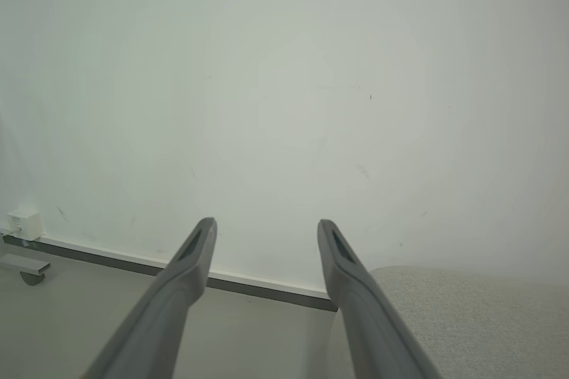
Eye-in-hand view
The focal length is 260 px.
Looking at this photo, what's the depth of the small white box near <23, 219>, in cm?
About 80.6cm.

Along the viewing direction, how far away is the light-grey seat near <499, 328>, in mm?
About 290mm.

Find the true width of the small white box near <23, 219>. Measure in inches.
About 3.8in.

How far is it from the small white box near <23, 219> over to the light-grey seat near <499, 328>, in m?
About 1.198m.

